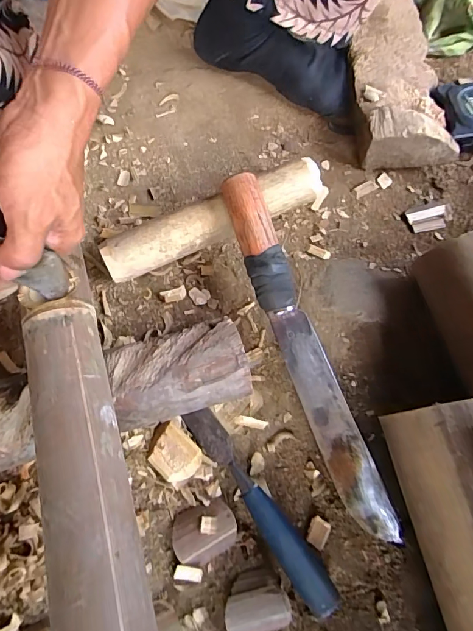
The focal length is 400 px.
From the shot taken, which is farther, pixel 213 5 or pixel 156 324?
pixel 213 5

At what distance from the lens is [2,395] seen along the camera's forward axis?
0.32 metres

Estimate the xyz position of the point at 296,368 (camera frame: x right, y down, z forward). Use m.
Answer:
(0.054, 0.048, 0.377)

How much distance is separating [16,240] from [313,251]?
0.30 meters

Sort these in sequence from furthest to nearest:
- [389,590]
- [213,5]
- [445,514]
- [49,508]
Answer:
[213,5]
[389,590]
[445,514]
[49,508]

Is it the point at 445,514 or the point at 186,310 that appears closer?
the point at 445,514

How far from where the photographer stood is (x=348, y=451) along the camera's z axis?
36.7cm

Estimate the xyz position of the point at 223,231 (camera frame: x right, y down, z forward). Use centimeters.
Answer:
(-1.4, -8.7, 41.2)

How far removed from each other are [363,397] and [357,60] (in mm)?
409

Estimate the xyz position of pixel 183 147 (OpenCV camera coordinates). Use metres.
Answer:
(-0.065, -0.207, 0.481)

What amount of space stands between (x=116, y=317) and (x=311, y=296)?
20.0 cm

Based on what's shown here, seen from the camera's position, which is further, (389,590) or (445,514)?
(389,590)

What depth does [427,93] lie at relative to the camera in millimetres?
481

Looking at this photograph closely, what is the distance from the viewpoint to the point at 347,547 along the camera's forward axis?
0.36m

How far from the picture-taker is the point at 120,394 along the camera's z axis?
0.33 m

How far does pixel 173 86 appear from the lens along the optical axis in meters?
0.51

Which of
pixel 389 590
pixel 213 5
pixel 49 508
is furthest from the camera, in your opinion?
pixel 213 5

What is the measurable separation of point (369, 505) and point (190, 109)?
1.573ft

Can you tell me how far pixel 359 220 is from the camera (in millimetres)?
463

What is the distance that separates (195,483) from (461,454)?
0.21 m

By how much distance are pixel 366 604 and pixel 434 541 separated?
3.34 inches

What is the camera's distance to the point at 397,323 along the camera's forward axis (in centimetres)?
41.8

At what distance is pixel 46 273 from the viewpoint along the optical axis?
11.28 inches
